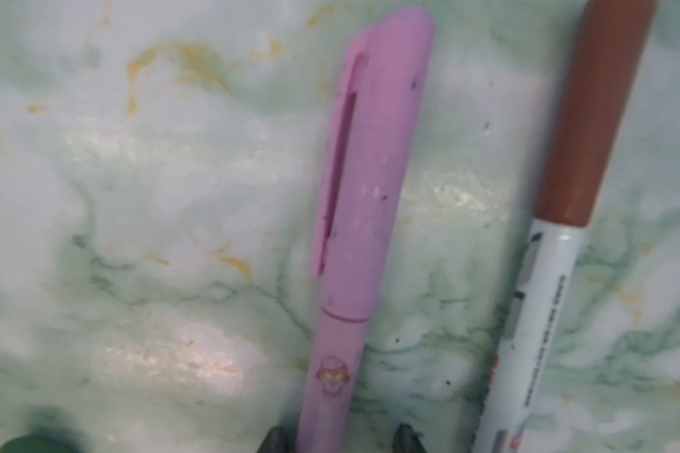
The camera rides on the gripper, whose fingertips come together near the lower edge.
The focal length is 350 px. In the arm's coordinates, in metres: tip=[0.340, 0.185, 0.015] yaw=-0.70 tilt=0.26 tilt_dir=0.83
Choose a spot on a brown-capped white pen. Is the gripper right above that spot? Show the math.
Brown-capped white pen: at (532, 346)
Going straight down, the gripper lands at: (335, 444)
Error right in the picture: about 0.044 m
Error up in the picture: about 0.032 m
Picture right, in the arm's axes = (cos(yaw), sin(yaw)) = (cos(-0.70), sin(-0.70)) = (0.765, -0.644)
Picture up, in the arm's axes = (-sin(yaw), cos(yaw)) = (0.644, 0.765)
Move = error right * picture right + error up * picture up = 0.044 * (0.765, -0.644) + 0.032 * (0.644, 0.765) = (0.054, -0.004) m
New position = tip + move = (0.340, 0.185) + (0.054, -0.004) = (0.394, 0.181) m
Length of the move = sqrt(0.054^2 + (-0.004)^2) = 0.054 m
Lined up (within 0.02 m)? 0.054 >= 0.02, so no
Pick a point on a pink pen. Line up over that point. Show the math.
Pink pen: at (356, 242)
Going straight down, the gripper lands at: (335, 444)
Error right in the picture: about 0.004 m
Error up in the picture: about 0.054 m
Picture right, in the arm's axes = (cos(yaw), sin(yaw)) = (cos(-0.70), sin(-0.70)) = (0.765, -0.644)
Picture up, in the arm's axes = (-sin(yaw), cos(yaw)) = (0.644, 0.765)
Move = error right * picture right + error up * picture up = 0.004 * (0.765, -0.644) + 0.054 * (0.644, 0.765) = (0.038, 0.039) m
New position = tip + move = (0.340, 0.185) + (0.038, 0.039) = (0.378, 0.224) m
Length of the move = sqrt(0.038^2 + 0.039^2) = 0.054 m
Lined up before moving (within 0.02 m)? 0.054 >= 0.02, so no
